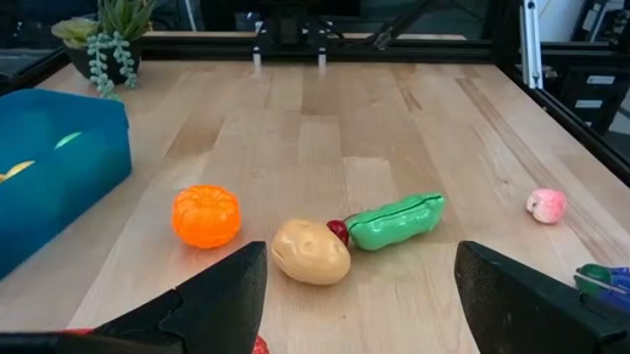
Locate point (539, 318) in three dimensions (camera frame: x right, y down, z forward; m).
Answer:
(0.041, 0.026, 0.069)

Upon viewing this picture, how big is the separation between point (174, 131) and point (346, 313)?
0.309m

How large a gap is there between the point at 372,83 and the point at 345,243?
1.188ft

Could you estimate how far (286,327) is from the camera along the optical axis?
0.808ft

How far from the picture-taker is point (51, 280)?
0.907 ft

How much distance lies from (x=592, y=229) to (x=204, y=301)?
0.362 meters

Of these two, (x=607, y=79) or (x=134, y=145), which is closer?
(x=134, y=145)

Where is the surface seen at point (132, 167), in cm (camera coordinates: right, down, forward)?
(-18.3, -1.0, 39.8)

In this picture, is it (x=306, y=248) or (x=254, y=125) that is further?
(x=254, y=125)

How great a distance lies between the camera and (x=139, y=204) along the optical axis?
0.349 m

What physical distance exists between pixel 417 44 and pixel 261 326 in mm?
586

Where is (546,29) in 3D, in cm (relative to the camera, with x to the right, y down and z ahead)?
(185.9, -118.3, 316.8)

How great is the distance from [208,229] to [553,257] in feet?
0.863

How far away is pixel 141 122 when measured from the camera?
0.480 metres

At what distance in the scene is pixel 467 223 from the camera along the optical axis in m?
0.332

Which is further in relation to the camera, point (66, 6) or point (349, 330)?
point (66, 6)

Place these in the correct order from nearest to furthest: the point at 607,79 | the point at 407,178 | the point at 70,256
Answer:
the point at 70,256 → the point at 407,178 → the point at 607,79

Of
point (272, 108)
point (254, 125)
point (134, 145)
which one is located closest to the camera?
point (134, 145)

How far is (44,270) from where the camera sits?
0.932 feet

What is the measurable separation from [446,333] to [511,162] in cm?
24.2

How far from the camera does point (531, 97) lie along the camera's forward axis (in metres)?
0.575

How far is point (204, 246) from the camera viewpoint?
0.960 feet

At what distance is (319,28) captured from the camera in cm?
68.1
